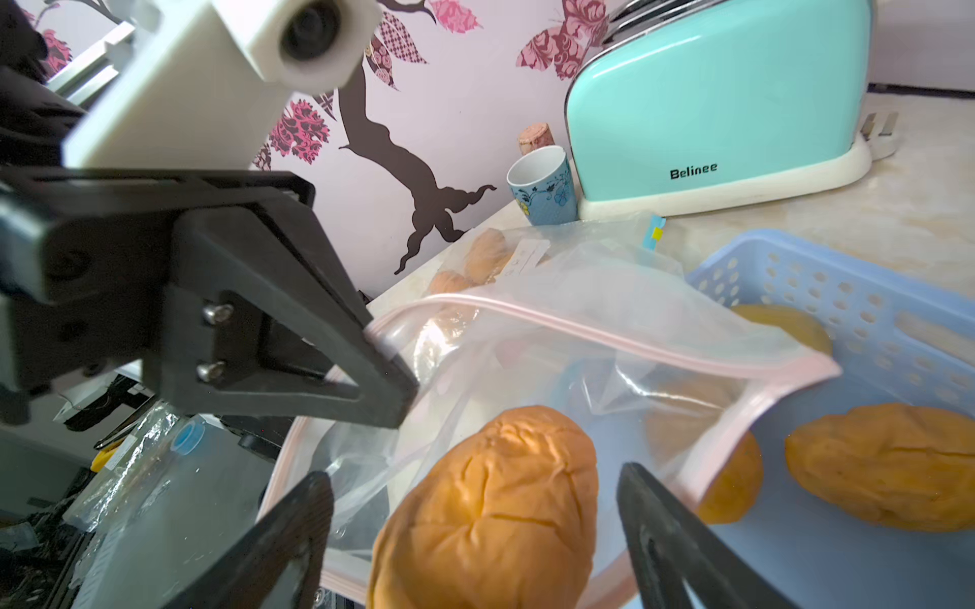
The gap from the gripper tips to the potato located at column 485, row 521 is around 0.9 cm.
